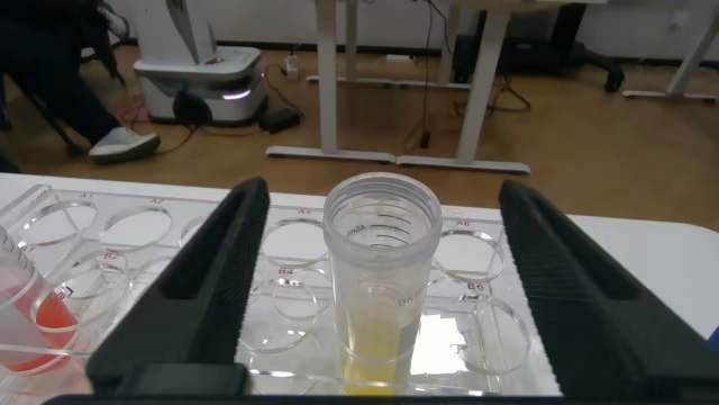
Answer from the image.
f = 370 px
1. What's the difference between how far the spot at (599, 74) is and how far the spot at (708, 222) is from the camera?
Around 4.1 feet
2. Work out how far the spot at (383, 153) is from the spot at (57, 131).
Around 4.8 feet
3. How much distance separates the camera from the spot at (60, 140)?
Around 5.8 feet
4. How far is the spot at (60, 140) from the spot at (708, 222)?
Around 9.3 feet
